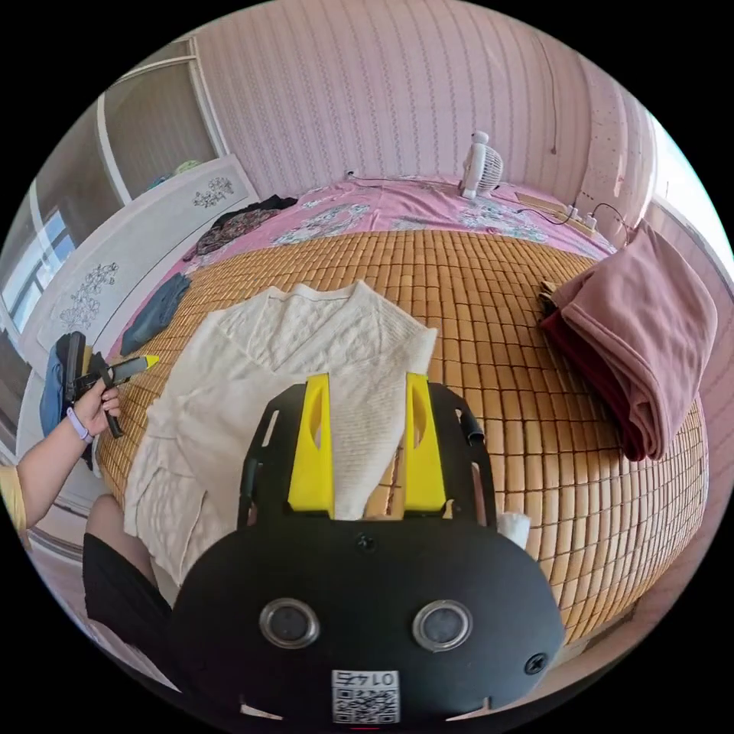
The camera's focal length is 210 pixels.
Point (355, 314) has a depth from the camera of 32.8 cm.
From the lens, point (443, 290) is about 33.3 cm away.
Between point (452, 352) and point (317, 329), the one that lies farther from the camera is point (317, 329).
